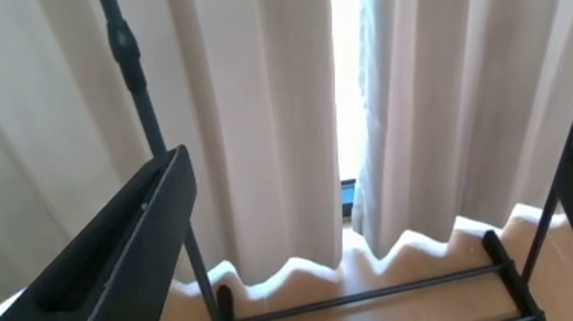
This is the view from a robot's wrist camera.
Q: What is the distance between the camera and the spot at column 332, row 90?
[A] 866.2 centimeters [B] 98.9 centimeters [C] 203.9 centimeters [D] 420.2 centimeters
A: [B]
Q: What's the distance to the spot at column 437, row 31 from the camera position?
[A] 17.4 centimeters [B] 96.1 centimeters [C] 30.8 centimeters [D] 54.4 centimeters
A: [B]
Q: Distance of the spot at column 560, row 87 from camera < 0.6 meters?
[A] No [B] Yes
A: [A]
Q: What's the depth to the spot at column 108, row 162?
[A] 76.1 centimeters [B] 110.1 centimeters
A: [B]
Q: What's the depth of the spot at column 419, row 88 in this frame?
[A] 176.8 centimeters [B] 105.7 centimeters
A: [B]
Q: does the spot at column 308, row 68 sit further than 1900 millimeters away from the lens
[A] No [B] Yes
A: [A]
